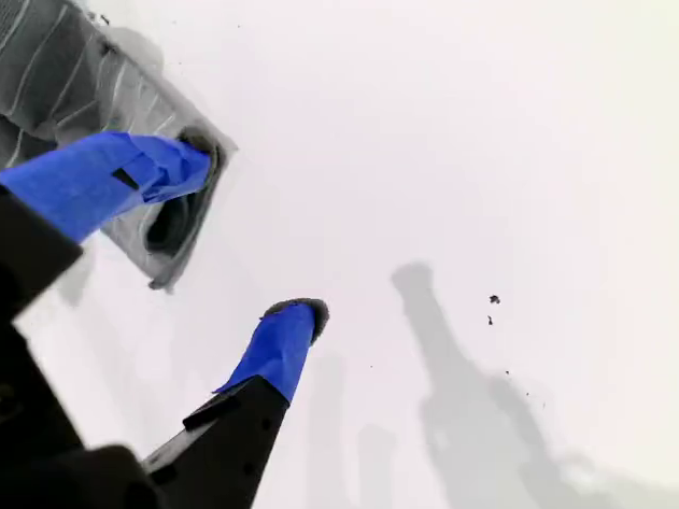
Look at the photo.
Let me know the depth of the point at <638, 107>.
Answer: Estimated at 162 millimetres.
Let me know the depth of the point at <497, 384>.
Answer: Estimated at 192 millimetres.
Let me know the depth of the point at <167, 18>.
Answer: Estimated at 284 millimetres.
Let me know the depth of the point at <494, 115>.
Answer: Estimated at 192 millimetres.
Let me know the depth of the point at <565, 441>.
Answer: Estimated at 176 millimetres.
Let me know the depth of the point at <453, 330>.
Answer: Estimated at 204 millimetres.
